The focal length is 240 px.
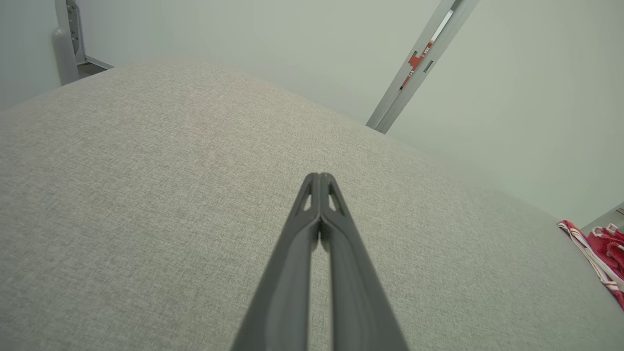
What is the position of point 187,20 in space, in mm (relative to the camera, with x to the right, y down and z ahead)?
(-361, -430, 675)

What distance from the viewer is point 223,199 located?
0.213 m

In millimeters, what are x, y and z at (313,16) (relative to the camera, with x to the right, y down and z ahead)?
(5, -409, 632)

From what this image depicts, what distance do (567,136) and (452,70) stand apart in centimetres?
46.2

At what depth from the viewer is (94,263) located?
147mm

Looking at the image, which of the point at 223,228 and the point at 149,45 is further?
the point at 149,45

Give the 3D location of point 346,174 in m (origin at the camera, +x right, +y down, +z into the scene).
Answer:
(0.045, 0.009, 0.304)

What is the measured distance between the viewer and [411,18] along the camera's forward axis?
0.605m

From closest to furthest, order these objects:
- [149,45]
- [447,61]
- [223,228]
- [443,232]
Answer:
[223,228], [443,232], [447,61], [149,45]

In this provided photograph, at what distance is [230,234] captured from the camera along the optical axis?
0.635ft

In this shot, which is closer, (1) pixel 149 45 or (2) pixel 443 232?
(2) pixel 443 232

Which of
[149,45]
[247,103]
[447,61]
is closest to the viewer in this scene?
[247,103]

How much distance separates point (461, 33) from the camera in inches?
23.94

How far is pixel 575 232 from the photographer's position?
0.476 m

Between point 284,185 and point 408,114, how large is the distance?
636 millimetres

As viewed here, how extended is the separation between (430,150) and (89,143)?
33.92 inches

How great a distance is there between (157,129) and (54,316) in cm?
17.6

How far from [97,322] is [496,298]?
349mm

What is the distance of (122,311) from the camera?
0.453 ft

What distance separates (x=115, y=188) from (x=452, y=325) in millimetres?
312

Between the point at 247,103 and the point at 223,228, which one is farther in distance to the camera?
the point at 247,103

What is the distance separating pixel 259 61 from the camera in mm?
721

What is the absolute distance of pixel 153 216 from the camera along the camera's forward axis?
18.1 centimetres
